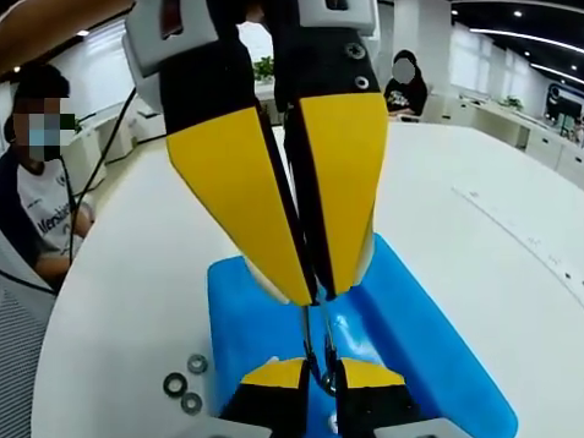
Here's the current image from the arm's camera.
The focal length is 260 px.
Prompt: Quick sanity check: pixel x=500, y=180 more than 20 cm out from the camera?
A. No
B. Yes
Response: B

